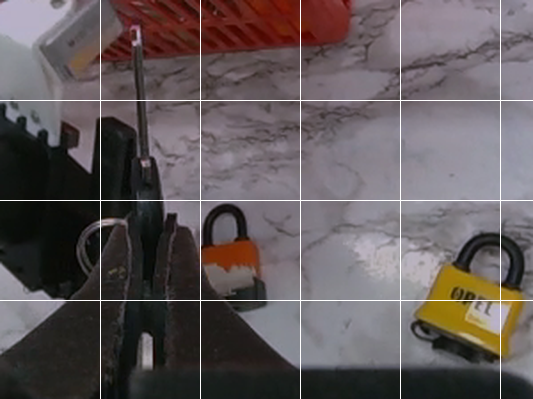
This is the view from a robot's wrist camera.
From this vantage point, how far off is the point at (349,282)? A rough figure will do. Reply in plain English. From the viewpoint of this photo, the point at (349,282) is 439 mm away.
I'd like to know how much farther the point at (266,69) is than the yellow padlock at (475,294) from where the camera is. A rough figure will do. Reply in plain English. The depth gap between the yellow padlock at (475,294) and the farther point at (266,69) is 114 mm.
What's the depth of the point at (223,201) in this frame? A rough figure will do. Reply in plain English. In this image, the depth of the point at (223,201) is roughly 487 mm.
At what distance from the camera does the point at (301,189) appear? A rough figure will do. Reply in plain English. The camera sees the point at (301,189) at a depth of 465 mm.
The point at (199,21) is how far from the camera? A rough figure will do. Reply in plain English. The point at (199,21) appears at a camera distance of 443 mm.
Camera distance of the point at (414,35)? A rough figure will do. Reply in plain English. In camera coordinates, the point at (414,35) has a depth of 458 mm.
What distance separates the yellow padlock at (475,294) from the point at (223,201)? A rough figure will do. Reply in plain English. As the crow flies, the yellow padlock at (475,294) to the point at (223,201) is 180 mm.
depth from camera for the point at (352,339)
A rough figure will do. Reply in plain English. Measured from the camera, the point at (352,339) is 430 mm away.
